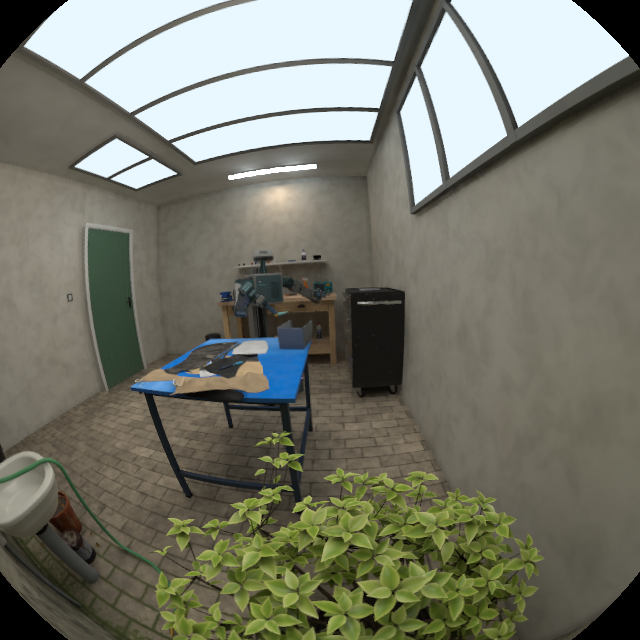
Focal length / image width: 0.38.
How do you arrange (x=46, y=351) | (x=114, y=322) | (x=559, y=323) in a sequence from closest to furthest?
(x=559, y=323) → (x=46, y=351) → (x=114, y=322)

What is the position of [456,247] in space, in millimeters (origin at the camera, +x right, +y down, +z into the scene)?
(663, -352, 1030)

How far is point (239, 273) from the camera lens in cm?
345.7

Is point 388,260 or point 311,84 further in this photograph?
point 388,260

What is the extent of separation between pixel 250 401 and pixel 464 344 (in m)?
0.963

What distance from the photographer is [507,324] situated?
2.271ft

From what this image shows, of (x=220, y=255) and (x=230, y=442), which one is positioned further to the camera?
(x=220, y=255)

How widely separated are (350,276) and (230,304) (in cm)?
167.5

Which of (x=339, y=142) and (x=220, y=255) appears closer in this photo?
(x=339, y=142)

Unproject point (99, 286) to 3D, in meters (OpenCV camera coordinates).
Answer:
(-2.691, -0.409, 2.122)

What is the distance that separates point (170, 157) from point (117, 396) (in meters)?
2.748

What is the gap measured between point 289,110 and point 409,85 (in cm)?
101.8

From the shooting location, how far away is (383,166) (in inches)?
84.88

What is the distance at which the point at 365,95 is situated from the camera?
1333mm

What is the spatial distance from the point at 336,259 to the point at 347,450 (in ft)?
8.430

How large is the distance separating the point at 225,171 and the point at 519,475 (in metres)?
3.740

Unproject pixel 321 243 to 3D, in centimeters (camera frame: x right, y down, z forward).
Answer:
(2.1, -107.6, 334.1)

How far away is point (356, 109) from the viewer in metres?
1.514

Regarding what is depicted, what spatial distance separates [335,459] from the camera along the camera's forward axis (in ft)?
4.515

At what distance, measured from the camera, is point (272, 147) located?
7.016 ft

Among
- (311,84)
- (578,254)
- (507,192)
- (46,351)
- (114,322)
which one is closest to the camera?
(578,254)

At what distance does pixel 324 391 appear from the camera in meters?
2.357

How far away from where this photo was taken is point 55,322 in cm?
150.9
